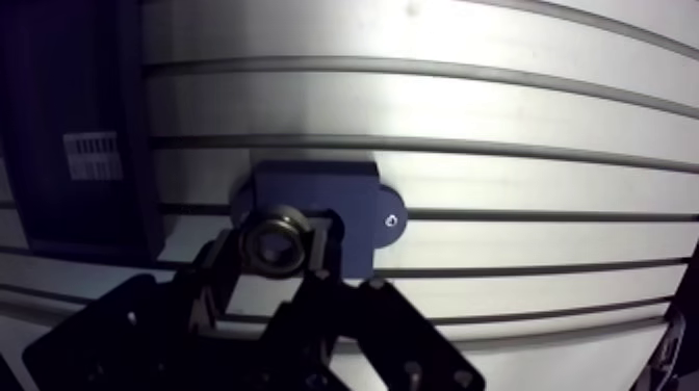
Question: What's the z-distance of the spot at (527, 103) from the camera? No need to be exact.
Answer: approximately 239 millimeters

Question: Give an estimate of the distance between the spot at (424, 271) and the spot at (527, 103). No need to be exact.
Answer: approximately 147 millimeters

Question: Let me know the depth of the spot at (477, 137). No need to be exact.
Answer: approximately 249 millimeters

Question: Less than 200 millimeters from the camera: is that where the spot at (424, 271) is? Write 1 for yes and 0 for no.
Answer: 0

Question: The spot at (665, 42) is how far from the camera? No need to be exact.
Answer: approximately 217 millimeters

Question: Is the spot at (278, 290) nearer than 400 millimeters to the camera or not? Write 1 for yes and 0 for no.
Answer: 1

Question: Can you measure the spot at (54, 276) to the spot at (238, 182)? No need to be exact.
Answer: approximately 221 millimeters

